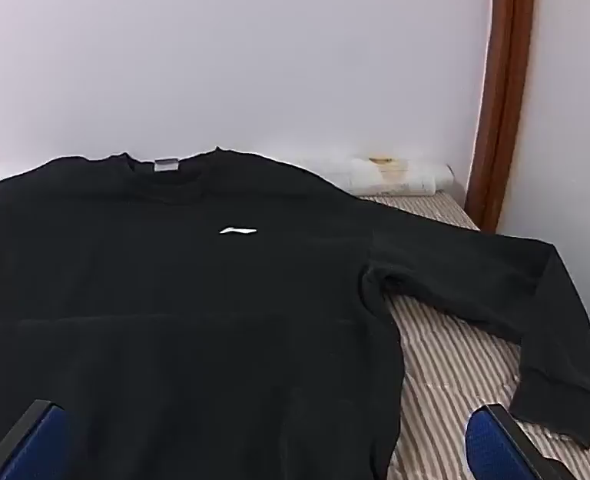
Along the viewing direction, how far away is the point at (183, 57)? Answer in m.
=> about 0.661 m
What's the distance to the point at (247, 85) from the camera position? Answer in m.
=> about 0.697 m
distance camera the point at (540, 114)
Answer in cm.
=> about 65.3 cm
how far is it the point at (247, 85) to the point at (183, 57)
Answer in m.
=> about 0.107 m
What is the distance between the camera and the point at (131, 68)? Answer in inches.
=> about 25.8 in
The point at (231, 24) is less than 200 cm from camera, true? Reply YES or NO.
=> YES
